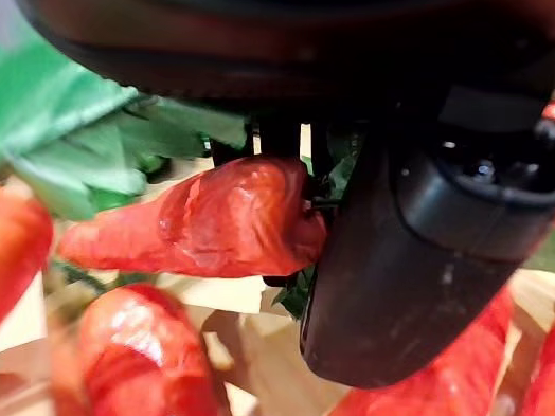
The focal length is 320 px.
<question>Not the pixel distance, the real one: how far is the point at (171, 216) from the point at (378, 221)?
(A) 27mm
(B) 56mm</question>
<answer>B</answer>
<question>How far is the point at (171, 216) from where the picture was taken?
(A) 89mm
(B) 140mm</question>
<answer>A</answer>
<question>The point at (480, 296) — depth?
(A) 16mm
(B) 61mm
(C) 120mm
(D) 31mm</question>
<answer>B</answer>
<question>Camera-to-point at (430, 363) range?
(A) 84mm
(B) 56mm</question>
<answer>A</answer>
